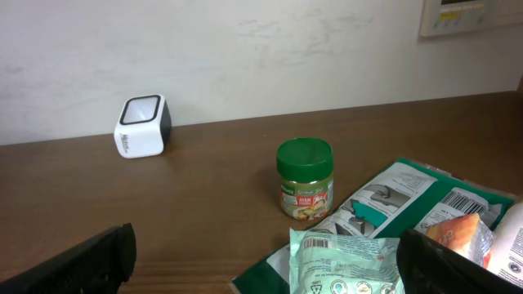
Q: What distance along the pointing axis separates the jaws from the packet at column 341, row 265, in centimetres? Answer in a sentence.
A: To be level with the packet at column 341, row 265, the gripper must still advance 9.0 cm.
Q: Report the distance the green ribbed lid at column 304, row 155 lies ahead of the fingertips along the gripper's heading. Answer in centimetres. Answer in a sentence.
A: The forward offset of the green ribbed lid at column 304, row 155 from the gripper's fingertips along the gripper's axis is 19.7 cm.
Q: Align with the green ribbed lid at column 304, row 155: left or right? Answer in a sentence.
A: Relative to the gripper, the green ribbed lid at column 304, row 155 is on the right.
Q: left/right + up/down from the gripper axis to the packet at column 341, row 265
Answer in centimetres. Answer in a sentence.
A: In the gripper frame, pointing the fingers straight at the packet at column 341, row 265 calls for a shift of 6.9 cm to the right and 11.3 cm down.
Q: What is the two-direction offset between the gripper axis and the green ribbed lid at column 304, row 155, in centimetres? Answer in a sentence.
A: The in-plane displacement from the gripper axis to the green ribbed lid at column 304, row 155 amounts to 5.0 cm to the right and 6.3 cm down.
